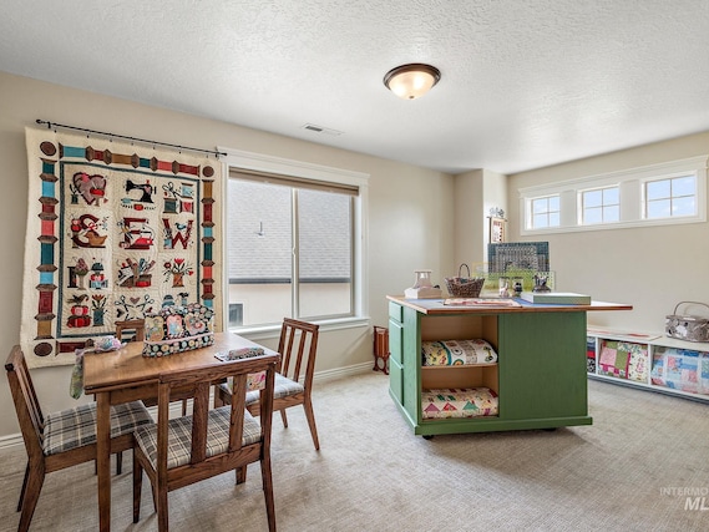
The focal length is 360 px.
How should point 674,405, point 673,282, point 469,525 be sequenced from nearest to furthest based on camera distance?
point 469,525 → point 674,405 → point 673,282

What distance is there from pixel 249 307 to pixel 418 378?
1.79 m

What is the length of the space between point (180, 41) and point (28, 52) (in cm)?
95

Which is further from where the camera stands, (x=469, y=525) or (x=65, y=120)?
(x=65, y=120)

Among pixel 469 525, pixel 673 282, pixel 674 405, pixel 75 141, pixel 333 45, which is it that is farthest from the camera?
pixel 673 282

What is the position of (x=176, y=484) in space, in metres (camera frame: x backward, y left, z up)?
(-1.47, 0.72, -0.88)

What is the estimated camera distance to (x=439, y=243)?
499cm

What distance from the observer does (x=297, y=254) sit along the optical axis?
12.4 ft

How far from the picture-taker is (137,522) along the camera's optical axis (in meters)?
1.71

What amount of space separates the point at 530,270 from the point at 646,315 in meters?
2.08

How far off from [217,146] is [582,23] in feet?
8.89

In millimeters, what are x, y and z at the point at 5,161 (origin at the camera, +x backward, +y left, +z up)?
(-2334, 2264, 679)

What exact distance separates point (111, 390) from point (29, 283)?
56.6 inches

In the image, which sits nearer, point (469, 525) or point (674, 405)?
point (469, 525)

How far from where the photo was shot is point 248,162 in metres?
3.35

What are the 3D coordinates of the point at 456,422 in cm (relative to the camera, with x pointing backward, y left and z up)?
(-253, -71, -109)

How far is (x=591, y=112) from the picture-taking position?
305cm

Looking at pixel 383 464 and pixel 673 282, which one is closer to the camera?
pixel 383 464

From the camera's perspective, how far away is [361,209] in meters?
4.16

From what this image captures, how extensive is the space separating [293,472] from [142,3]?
2.62 m

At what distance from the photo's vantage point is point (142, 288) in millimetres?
2747

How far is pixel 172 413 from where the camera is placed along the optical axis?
2.95 meters

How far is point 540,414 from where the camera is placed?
8.46ft
